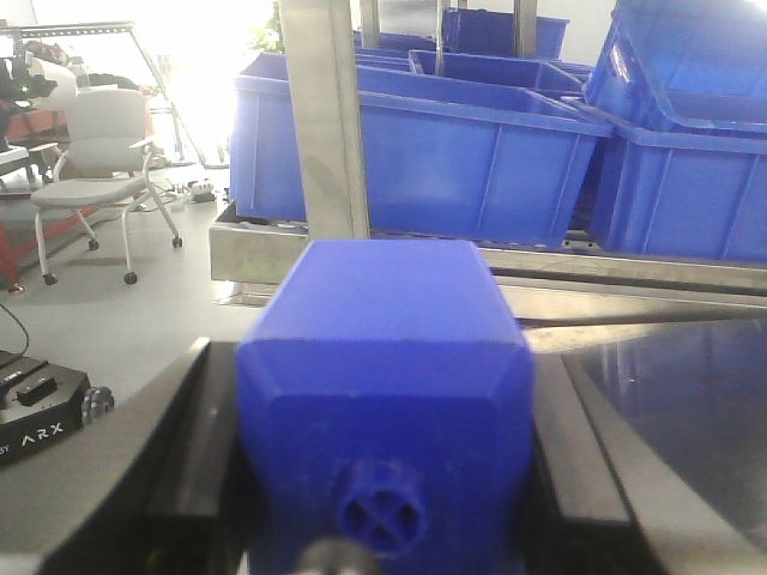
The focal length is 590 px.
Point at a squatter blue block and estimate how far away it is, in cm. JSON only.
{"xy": [385, 368], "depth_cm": 7.8}
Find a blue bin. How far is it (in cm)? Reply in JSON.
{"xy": [470, 161], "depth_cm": 73.2}
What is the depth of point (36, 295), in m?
2.64
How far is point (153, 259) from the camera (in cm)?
294.1
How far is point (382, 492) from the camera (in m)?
0.08
